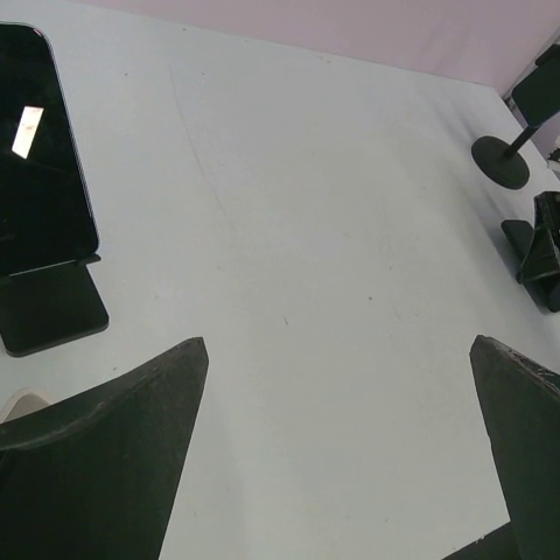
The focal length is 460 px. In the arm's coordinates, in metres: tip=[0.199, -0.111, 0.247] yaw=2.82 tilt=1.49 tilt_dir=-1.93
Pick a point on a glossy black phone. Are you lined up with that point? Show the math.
Glossy black phone: pixel (29, 216)
Where the gripper would land if it went straight down: (208, 482)
Error right in the image: about -0.150 m
Error up in the image: about 0.130 m
Image right, in the arm's axes = (cos(yaw), sin(yaw)) = (cos(2.82), sin(2.82)) = (-0.949, 0.316)
Image up, in the arm's axes = (-sin(yaw), cos(yaw)) = (-0.316, -0.949)
Move = error right * image right + error up * image up = -0.150 * (-0.949, 0.316) + 0.130 * (-0.316, -0.949) = (0.101, -0.171) m
New position = tip + move = (0.199, -0.111) + (0.101, -0.171) = (0.300, -0.282) m
Distance to move = sqrt(0.101^2 + (-0.171)^2) = 0.199 m
Lined up (within 0.02 m)? 0.199 >= 0.02, so no
